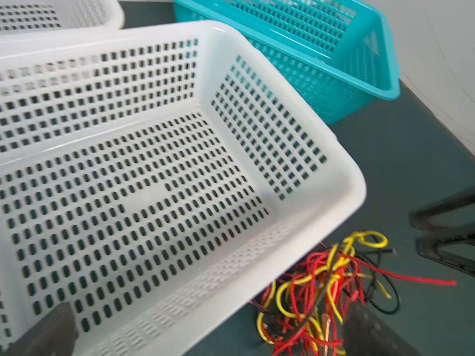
### Operator check: the white basket at (121, 174) left or right of TCP?
The white basket at (121, 174)? left.

### How much more must the gripper move forward for its fingers to be level with the white basket at (121, 174)?
It's 21.1 cm.

